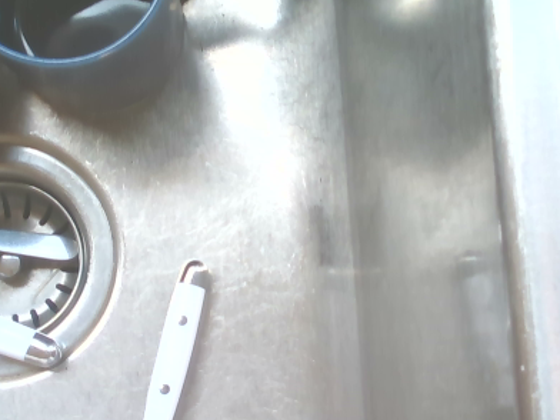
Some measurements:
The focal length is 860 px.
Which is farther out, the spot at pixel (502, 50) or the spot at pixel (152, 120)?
the spot at pixel (152, 120)
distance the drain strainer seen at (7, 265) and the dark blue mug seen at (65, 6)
0.13 m
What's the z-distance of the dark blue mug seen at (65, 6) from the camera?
0.41 m
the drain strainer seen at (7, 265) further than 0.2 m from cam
yes
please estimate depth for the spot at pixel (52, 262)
0.40 m
